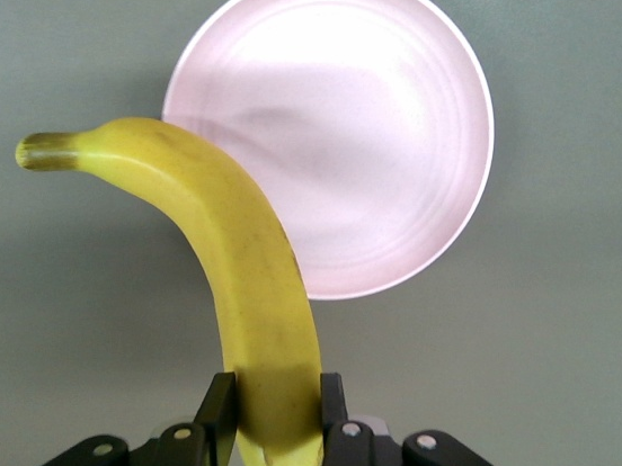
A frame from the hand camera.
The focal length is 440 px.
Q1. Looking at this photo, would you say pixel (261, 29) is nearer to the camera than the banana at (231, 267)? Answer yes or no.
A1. no

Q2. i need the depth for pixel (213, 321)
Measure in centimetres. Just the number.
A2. 33.4

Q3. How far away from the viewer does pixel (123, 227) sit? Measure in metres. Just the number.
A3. 0.308

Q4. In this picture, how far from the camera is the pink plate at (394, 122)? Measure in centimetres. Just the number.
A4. 26.6

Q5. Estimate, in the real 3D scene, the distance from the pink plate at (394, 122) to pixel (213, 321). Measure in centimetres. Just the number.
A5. 19.7

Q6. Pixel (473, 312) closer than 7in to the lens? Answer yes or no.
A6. no

